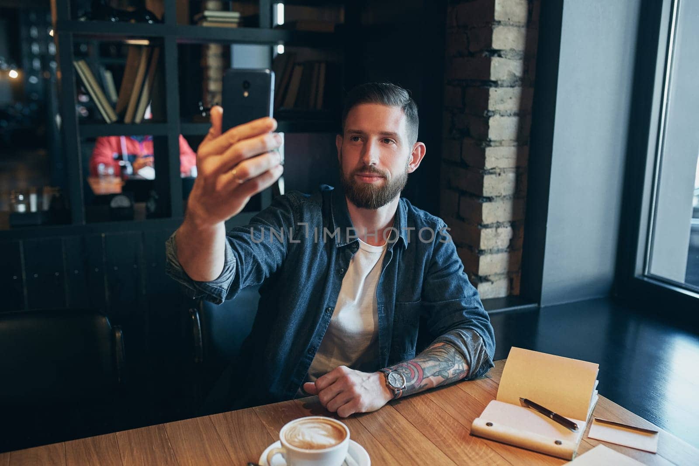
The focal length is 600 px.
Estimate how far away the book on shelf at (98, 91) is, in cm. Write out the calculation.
Edges: (76, 60), (113, 123)
Real span ≈ 29.0 cm
Span in the image = √((113 - 76)² + (123 - 60)²) = 73 px
Depth = focal length · real span / span in the image = 600 · 29.0 / 73 = 238.4 cm
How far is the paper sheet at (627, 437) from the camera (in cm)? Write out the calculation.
Edges: (590, 426), (657, 443)
Real span ≈ 13.1 cm
Span in the image = √((657 - 590)² + (443 - 426)²) = 69 px
Depth = focal length · real span / span in the image = 600 · 13.1 / 69 = 113.9 cm
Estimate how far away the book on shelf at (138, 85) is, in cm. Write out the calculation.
Edges: (148, 48), (128, 123)
Real span ≈ 31.9 cm
Span in the image = √((148 - 128)² + (123 - 48)²) = 78 px
Depth = focal length · real span / span in the image = 600 · 31.9 / 78 = 245.4 cm
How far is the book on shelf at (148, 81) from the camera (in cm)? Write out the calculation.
Edges: (156, 47), (138, 123)
Real span ≈ 32.3 cm
Span in the image = √((156 - 138)² + (123 - 47)²) = 78 px
Depth = focal length · real span / span in the image = 600 · 32.3 / 78 = 248.5 cm
